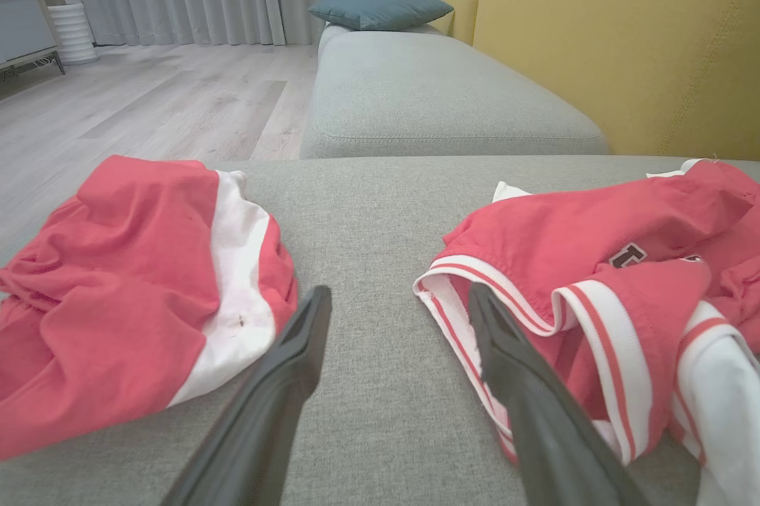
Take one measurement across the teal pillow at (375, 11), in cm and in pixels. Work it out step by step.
Actual size ≈ 63.8 cm
Edge pixels: (309, 11), (450, 11)
Size in the image = 450 − 309 = 141 px
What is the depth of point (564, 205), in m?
0.223
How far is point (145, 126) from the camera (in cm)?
145.3
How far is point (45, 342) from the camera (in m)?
0.152
